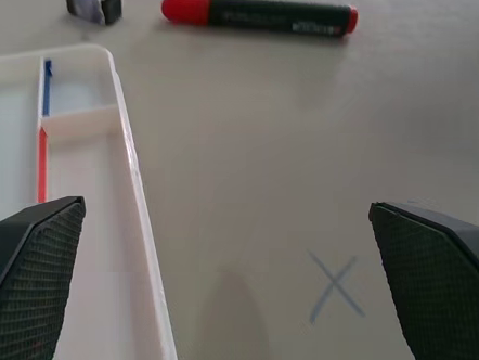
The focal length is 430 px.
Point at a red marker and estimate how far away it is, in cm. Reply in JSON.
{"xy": [260, 14], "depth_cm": 27.7}
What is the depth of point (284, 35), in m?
0.289
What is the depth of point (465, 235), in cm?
7.3
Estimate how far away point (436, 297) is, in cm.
7.5
